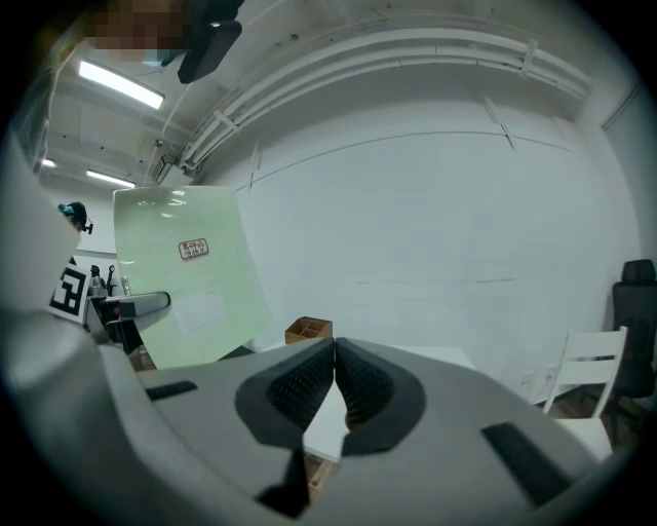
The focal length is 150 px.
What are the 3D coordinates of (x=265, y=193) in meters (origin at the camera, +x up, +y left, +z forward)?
(0.683, 0.669, 1.442)

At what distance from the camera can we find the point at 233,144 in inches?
77.58

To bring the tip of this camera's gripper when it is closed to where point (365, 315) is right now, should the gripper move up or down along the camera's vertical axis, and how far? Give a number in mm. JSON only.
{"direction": "down", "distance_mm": 305}

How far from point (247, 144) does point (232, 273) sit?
2.453 meters

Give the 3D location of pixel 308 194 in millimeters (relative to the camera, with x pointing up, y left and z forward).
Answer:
(546, 186, 1220)

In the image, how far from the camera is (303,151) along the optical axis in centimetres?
130.0

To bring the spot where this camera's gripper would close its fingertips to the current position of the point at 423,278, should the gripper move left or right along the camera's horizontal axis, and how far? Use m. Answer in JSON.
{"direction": "right", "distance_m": 0.558}

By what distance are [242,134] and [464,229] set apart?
10.268ft

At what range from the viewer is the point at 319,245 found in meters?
1.136

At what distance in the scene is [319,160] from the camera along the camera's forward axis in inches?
47.68

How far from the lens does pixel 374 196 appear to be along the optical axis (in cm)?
100.1

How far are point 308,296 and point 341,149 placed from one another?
1.229 metres

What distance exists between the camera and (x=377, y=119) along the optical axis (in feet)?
3.385

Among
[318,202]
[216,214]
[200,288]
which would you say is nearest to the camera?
[200,288]

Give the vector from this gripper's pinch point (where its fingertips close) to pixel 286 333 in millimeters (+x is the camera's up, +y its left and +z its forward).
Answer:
(-329, 224, 647)

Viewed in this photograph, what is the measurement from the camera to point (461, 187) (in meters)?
0.769

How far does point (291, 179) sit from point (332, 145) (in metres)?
0.480

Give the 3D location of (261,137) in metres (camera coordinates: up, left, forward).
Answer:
(1.650, 0.931, 1.646)

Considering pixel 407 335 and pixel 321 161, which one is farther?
pixel 321 161

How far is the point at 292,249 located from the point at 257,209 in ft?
2.189

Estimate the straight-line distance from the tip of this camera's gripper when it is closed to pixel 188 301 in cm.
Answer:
25.8

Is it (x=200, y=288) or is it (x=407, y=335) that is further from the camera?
(x=407, y=335)

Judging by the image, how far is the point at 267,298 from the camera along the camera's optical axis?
1.307m

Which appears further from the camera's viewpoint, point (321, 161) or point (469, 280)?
point (321, 161)

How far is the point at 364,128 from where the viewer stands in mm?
1069

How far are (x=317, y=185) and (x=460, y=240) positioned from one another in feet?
3.605

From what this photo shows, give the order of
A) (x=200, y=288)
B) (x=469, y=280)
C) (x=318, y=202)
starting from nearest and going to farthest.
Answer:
(x=200, y=288), (x=469, y=280), (x=318, y=202)
